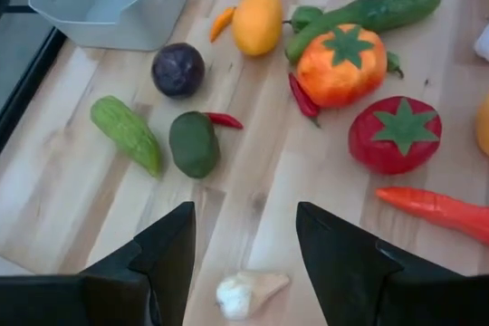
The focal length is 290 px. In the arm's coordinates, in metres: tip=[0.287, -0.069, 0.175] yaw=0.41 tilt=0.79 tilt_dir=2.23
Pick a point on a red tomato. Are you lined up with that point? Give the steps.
Red tomato: at (394, 133)
Spot straight below the gripper: (277, 262)
Offset right in the image ~ 0.100 m
Offset up in the image ~ 0.087 m
Image right, in the arm's axes = (cos(yaw), sin(yaw)) = (cos(0.41), sin(0.41)) = (0.917, 0.399)
Image up, in the arm's axes = (-sin(yaw), cos(yaw)) = (-0.399, 0.917)
Move = offset right * image right + offset up * image up = 0.100 * (0.917, 0.399) + 0.087 * (-0.399, 0.917) = (0.057, 0.120) m
New position = tip + move = (0.287, -0.069) + (0.057, 0.120) = (0.344, 0.051) m
Length of the move = sqrt(0.057**2 + 0.120**2) = 0.133 m
Lined up (within 0.02 m)? 0.133 >= 0.02, so no
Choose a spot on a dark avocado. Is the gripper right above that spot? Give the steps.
Dark avocado: at (194, 142)
Spot straight below the gripper: (277, 262)
Offset right in the image ~ -0.073 m
Offset up in the image ~ 0.115 m
Image right, in the arm's axes = (cos(yaw), sin(yaw)) = (cos(0.41), sin(0.41)) = (0.917, 0.399)
Image up, in the arm's axes = (-sin(yaw), cos(yaw)) = (-0.399, 0.917)
Move = offset right * image right + offset up * image up = -0.073 * (0.917, 0.399) + 0.115 * (-0.399, 0.917) = (-0.113, 0.076) m
New position = tip + move = (0.287, -0.069) + (-0.113, 0.076) = (0.174, 0.007) m
Length of the move = sqrt((-0.113)**2 + 0.076**2) = 0.136 m
Lined up (within 0.02 m)? 0.136 >= 0.02, so no
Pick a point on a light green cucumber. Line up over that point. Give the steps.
Light green cucumber: at (126, 133)
Spot straight below the gripper: (277, 262)
Offset right in the image ~ -0.155 m
Offset up in the image ~ 0.138 m
Image right, in the arm's axes = (cos(yaw), sin(yaw)) = (cos(0.41), sin(0.41)) = (0.917, 0.399)
Image up, in the arm's axes = (-sin(yaw), cos(yaw)) = (-0.399, 0.917)
Move = offset right * image right + offset up * image up = -0.155 * (0.917, 0.399) + 0.138 * (-0.399, 0.917) = (-0.197, 0.065) m
New position = tip + move = (0.287, -0.069) + (-0.197, 0.065) = (0.090, -0.004) m
Length of the move = sqrt((-0.197)**2 + 0.065**2) = 0.207 m
Lined up before moving (within 0.02 m)? 0.207 >= 0.02, so no
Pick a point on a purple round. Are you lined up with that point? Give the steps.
Purple round: at (177, 69)
Spot straight below the gripper: (277, 262)
Offset right in the image ~ -0.095 m
Offset up in the image ~ 0.209 m
Image right, in the arm's axes = (cos(yaw), sin(yaw)) = (cos(0.41), sin(0.41)) = (0.917, 0.399)
Image up, in the arm's axes = (-sin(yaw), cos(yaw)) = (-0.399, 0.917)
Move = offset right * image right + offset up * image up = -0.095 * (0.917, 0.399) + 0.209 * (-0.399, 0.917) = (-0.171, 0.154) m
New position = tip + move = (0.287, -0.069) + (-0.171, 0.154) = (0.116, 0.085) m
Length of the move = sqrt((-0.171)**2 + 0.154**2) = 0.230 m
Lined up (within 0.02 m)? 0.230 >= 0.02, so no
